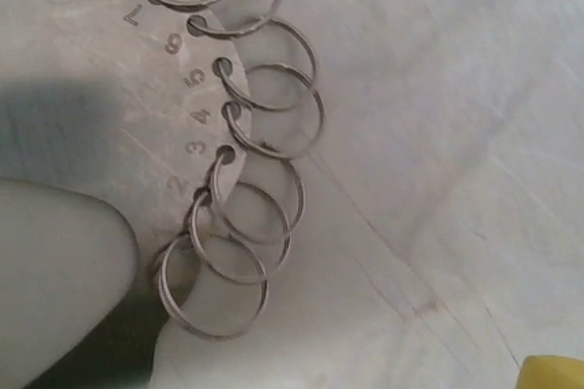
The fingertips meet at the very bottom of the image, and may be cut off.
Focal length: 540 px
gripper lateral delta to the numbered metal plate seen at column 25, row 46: left: 4.2 centimeters
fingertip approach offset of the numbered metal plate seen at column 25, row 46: 3.3 centimeters
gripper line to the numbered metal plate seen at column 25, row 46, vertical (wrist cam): up: 5.2 centimeters
